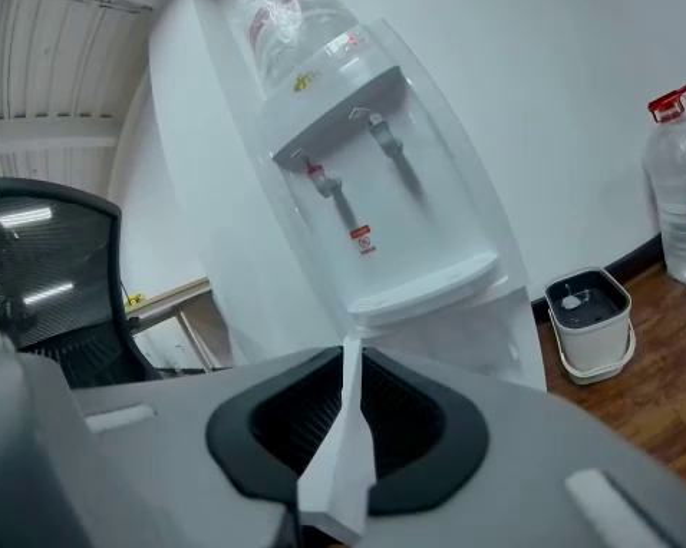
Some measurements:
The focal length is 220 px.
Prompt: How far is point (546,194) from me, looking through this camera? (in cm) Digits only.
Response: 44.1

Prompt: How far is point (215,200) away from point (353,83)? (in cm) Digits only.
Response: 66.1

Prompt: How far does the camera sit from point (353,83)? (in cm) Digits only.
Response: 22.5

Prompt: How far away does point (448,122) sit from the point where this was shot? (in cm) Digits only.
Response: 20.5

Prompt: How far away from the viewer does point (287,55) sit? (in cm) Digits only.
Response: 27.9

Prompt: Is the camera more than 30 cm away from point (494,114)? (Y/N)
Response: Y

